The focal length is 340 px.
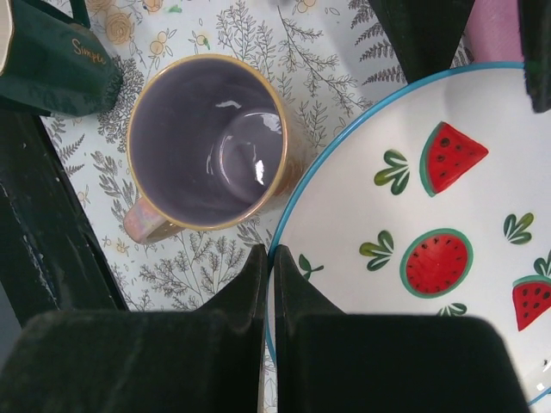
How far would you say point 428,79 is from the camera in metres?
0.143

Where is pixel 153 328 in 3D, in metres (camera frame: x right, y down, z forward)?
(-0.012, 0.012, 0.033)

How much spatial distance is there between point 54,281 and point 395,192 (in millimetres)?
343

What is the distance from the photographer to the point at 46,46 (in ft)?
0.697

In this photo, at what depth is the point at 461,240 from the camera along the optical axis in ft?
0.565

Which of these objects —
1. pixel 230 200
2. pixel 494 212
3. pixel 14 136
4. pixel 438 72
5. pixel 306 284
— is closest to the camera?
pixel 306 284

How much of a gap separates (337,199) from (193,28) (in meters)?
0.220

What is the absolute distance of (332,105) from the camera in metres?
0.262

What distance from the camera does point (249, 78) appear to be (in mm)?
168

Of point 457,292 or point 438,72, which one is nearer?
point 438,72

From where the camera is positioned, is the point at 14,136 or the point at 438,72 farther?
the point at 14,136

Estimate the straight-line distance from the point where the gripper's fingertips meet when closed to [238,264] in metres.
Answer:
0.147

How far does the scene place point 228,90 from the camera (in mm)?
199

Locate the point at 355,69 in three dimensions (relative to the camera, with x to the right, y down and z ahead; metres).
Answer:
(0.060, -0.107, 0.256)

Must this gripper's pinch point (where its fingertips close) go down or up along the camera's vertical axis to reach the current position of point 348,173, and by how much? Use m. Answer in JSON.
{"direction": "up", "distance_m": 0.035}

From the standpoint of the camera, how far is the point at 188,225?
17.0 centimetres

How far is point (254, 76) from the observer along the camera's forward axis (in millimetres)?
157

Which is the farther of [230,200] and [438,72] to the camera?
[230,200]

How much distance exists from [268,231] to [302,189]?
142 mm

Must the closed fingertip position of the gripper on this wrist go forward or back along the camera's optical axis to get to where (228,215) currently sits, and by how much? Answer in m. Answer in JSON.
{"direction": "forward", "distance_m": 0.039}

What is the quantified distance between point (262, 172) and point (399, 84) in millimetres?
123

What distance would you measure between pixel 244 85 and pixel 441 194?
0.387ft

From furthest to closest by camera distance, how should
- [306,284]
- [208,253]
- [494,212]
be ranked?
1. [208,253]
2. [494,212]
3. [306,284]

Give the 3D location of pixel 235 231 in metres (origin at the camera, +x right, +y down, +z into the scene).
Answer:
(-0.034, 0.018, 0.289)

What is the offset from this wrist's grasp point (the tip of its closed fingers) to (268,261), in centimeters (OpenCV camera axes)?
(-0.1, 0.0, -2.2)

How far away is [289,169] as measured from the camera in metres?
0.166

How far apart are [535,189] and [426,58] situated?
0.288 feet
